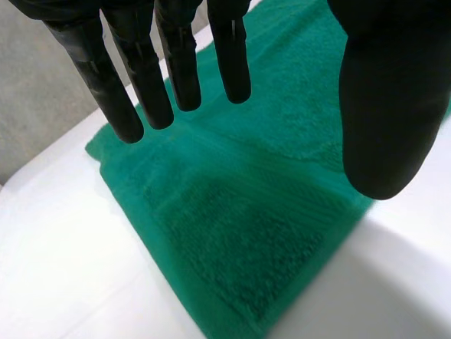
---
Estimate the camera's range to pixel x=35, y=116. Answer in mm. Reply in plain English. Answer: From the lens, pixel x=35, y=116 is about 609 mm away.
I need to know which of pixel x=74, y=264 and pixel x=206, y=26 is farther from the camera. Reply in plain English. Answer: Comparing pixel x=206, y=26 and pixel x=74, y=264, the more distant object is pixel x=206, y=26.
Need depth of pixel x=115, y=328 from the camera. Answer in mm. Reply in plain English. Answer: Pixel x=115, y=328 has a depth from the camera of 169 mm.
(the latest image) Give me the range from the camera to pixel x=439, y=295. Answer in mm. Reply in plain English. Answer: Along the camera's viewing axis, pixel x=439, y=295 is 114 mm out.
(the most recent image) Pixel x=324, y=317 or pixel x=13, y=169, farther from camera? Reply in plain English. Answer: Of pixel x=324, y=317 and pixel x=13, y=169, the more remote from the camera is pixel x=13, y=169.
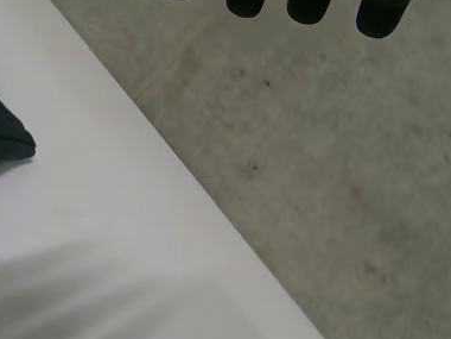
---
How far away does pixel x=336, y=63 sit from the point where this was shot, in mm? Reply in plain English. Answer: From the viewpoint of this photo, pixel x=336, y=63 is 637 mm away.
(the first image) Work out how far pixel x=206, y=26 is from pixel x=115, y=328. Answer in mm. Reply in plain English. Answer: A straight line from pixel x=206, y=26 to pixel x=115, y=328 would be 654 mm long.
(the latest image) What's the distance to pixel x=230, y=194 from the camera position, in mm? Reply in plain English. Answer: From where the picture was taken, pixel x=230, y=194 is about 683 mm away.
